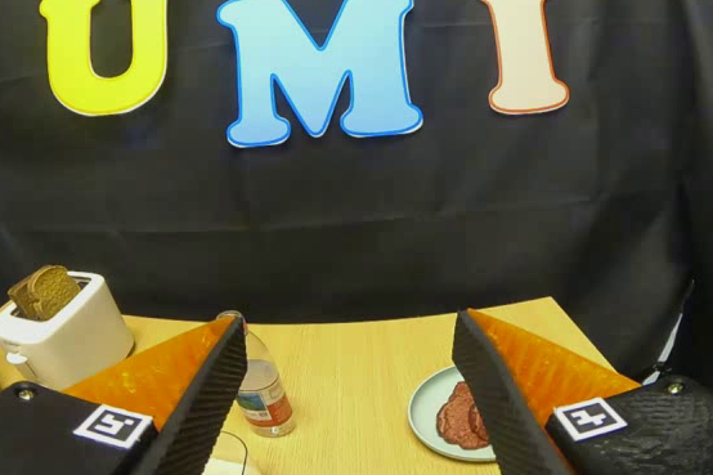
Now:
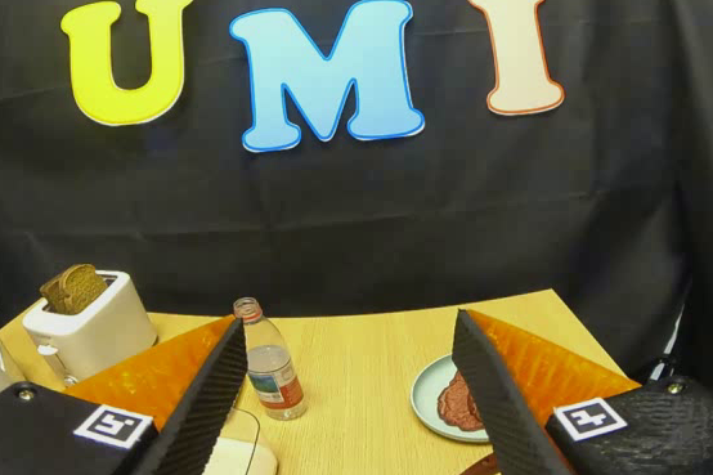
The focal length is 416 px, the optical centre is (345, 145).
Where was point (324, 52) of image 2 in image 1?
[318, 41]
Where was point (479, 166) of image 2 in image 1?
[479, 167]
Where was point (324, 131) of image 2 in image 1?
[316, 127]
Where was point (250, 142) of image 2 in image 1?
[235, 136]
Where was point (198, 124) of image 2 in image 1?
[180, 115]
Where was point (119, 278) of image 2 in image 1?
[92, 281]
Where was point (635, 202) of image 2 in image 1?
[637, 208]
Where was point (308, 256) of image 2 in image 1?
[295, 260]
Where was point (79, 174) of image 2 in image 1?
[54, 167]
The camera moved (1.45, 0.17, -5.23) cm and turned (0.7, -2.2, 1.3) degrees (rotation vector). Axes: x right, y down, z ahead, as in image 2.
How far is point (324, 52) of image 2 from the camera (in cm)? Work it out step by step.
In image 1: (318, 41)
Lens distortion: too large to triangulate
Depth by eye ≈ 77.6 cm
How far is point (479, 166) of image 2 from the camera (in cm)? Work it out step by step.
In image 1: (479, 167)
Lens distortion: small
Corrected for the turn = (479, 167) rotated by (-0.7, 2.2, -1.3) degrees = (497, 169)
Disparity in x = 497 - 479 = 18 px
Pixels from centre = 497 - 345 = 152 px
Depth = (focal length · move right - pixels from centre · move ahead) / disparity = (416 · 1.45 - 152 · (-5.23)) / 18 = (603.2 - (-794.96)) / 18 = 1398.16 / 18 = 77.7 cm
